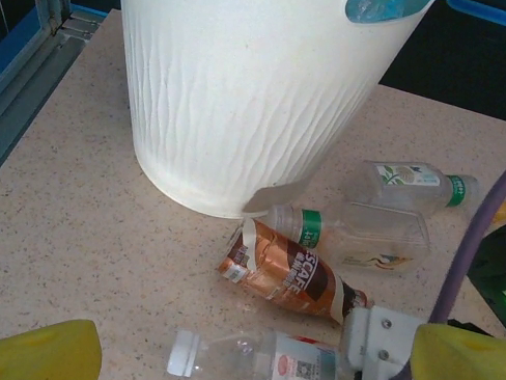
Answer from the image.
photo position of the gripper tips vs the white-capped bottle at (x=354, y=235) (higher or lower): lower
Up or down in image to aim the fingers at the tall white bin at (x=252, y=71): up
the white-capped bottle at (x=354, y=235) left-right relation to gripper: right
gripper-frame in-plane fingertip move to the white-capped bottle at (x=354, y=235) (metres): 0.097 to the right / 0.141 down
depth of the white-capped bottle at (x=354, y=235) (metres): 0.395
